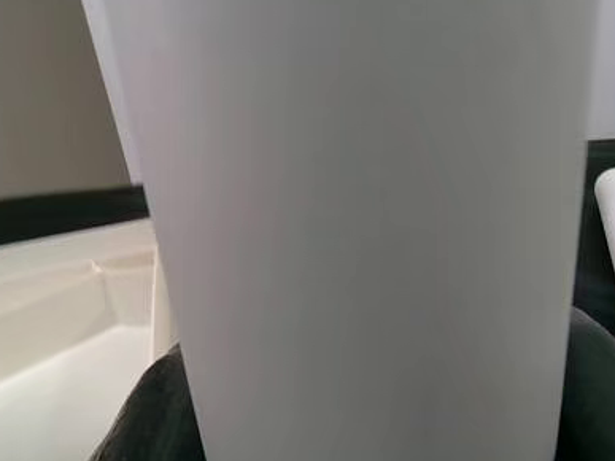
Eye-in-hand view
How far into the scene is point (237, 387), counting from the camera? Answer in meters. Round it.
Roughly 0.05 meters from the viewpoint.

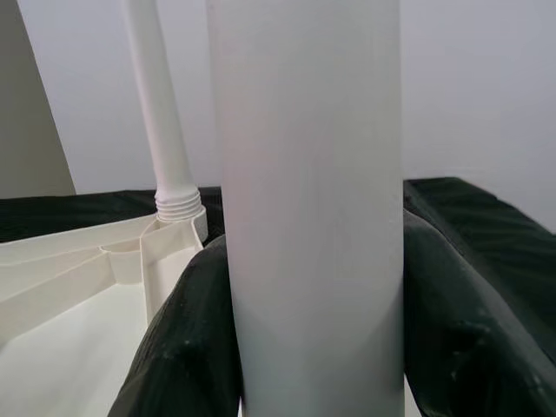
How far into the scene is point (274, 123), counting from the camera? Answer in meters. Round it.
Roughly 0.06 meters from the viewpoint.

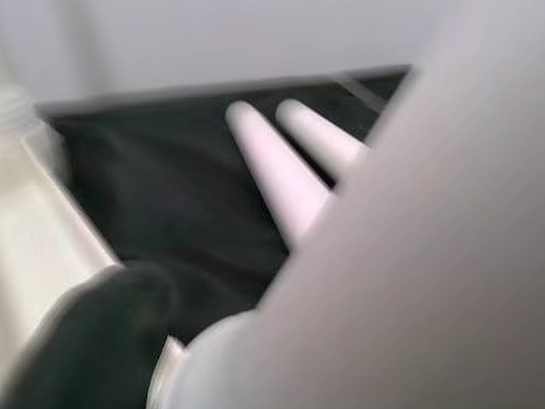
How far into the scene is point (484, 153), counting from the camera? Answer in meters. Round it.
Roughly 0.08 meters from the viewpoint.

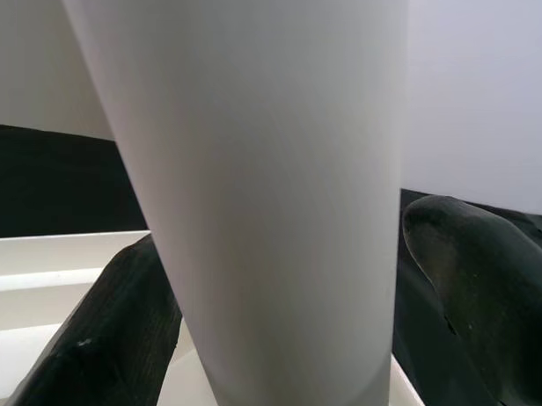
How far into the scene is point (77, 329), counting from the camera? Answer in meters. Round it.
Roughly 0.06 meters from the viewpoint.

